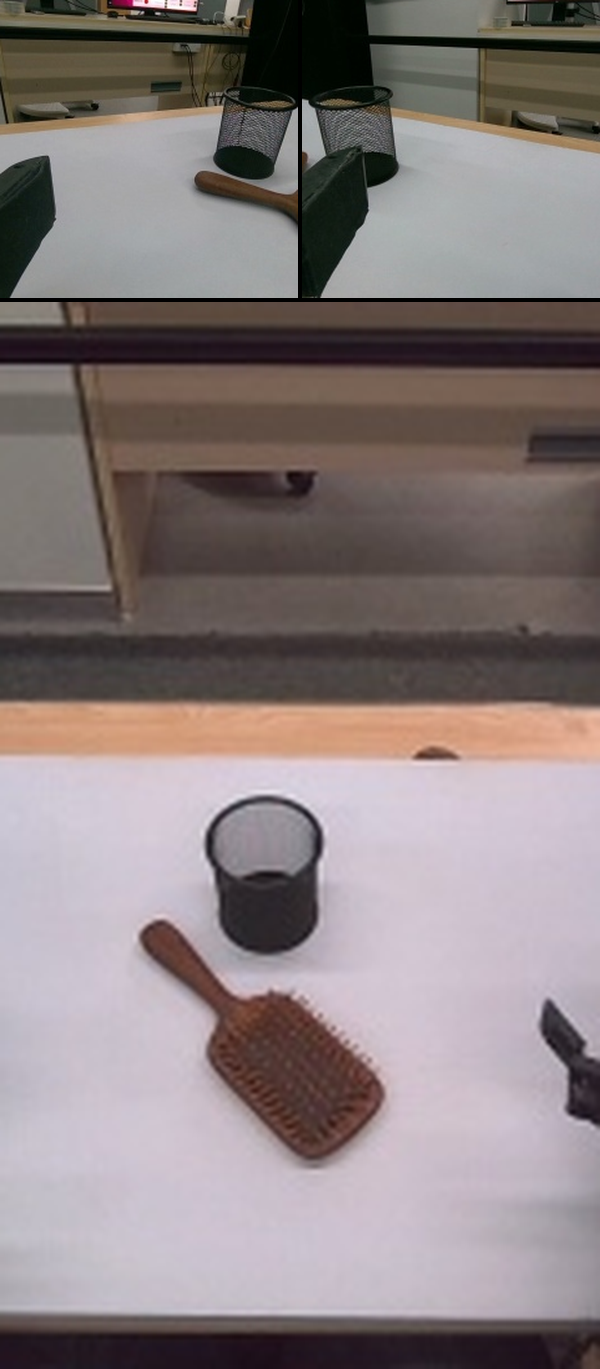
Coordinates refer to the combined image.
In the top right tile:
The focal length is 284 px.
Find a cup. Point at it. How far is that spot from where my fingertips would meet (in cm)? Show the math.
Where the fingertips would meet: pixel (482, 158), depth ≈ 11.2 cm
Cup: pixel (356, 129), depth ≈ 29.4 cm
Ahead = object depth − fingertip depth = 29.4 − 11.2 = 18.2 cm
Right of the fingertips ≈ -11.7 cm
Down from the fingertips ≈ -1.9 cm
Straight-line distance = √(ahead² + right² + down²) = √(18.2² + (-11.7)² + (-1.9)²) = 21.7 cm
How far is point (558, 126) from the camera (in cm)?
209.4
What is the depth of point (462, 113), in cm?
165.9
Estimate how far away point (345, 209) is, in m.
0.08
